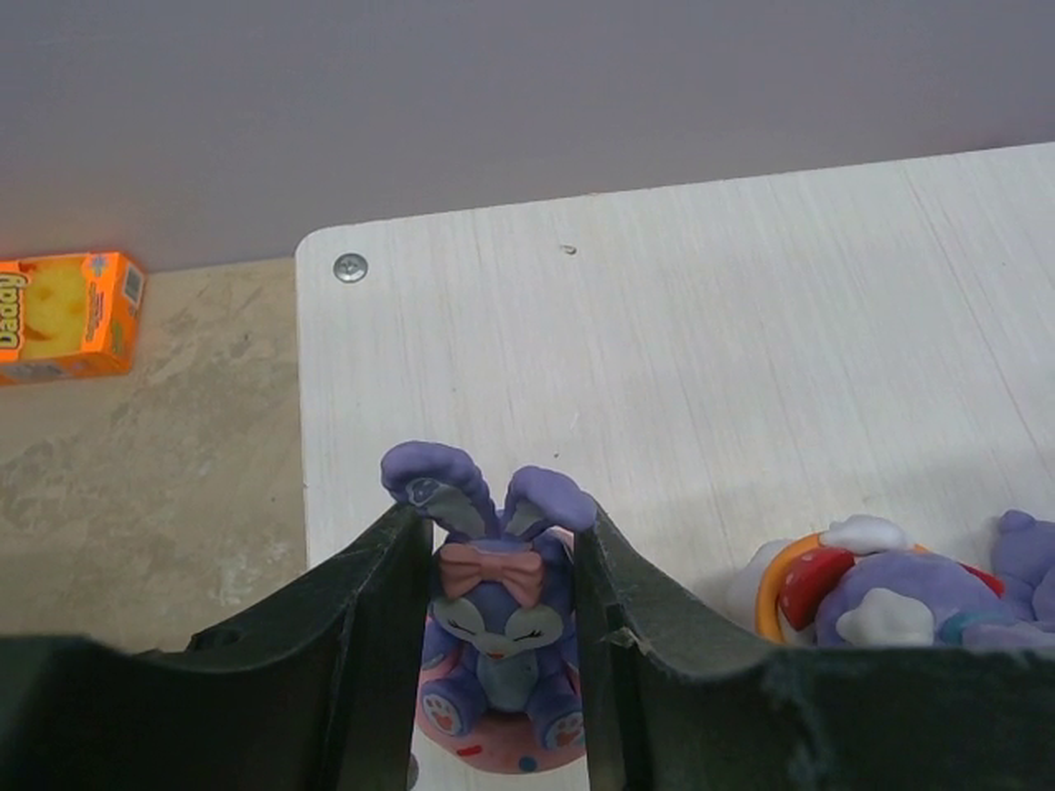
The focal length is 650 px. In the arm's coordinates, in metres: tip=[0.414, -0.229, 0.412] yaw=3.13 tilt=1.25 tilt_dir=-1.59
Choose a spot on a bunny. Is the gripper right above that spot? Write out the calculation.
Bunny: at (503, 600)
Spot straight below the gripper: (502, 506)
Offset right in the picture ≈ 0.000 m
Offset up in the picture ≈ -0.022 m
Picture right, in the arm's axes = (cos(yaw), sin(yaw)) = (cos(3.13), sin(3.13)) = (-1.000, 0.012)
Picture up, in the arm's axes = (-sin(yaw), cos(yaw)) = (-0.012, -1.000)
Move = offset right * picture right + offset up * picture up = 0.000 * (-1.000, 0.012) + (-0.022) * (-0.012, -1.000) = (0.000, 0.022) m
Target = tip + move = (0.414, -0.229) + (0.000, 0.022) = (0.414, -0.207) m
Length of the move = sqrt(0.000^2 + 0.022^2) = 0.022 m
Lined up (within 0.02 m)? 0.022 >= 0.02, so no
